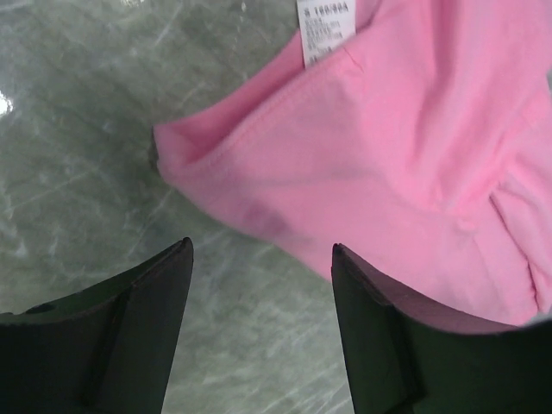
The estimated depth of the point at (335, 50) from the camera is 17.3 centimetres.
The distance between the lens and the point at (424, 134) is 22.1 centimetres.
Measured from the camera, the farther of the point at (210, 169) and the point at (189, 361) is the point at (189, 361).
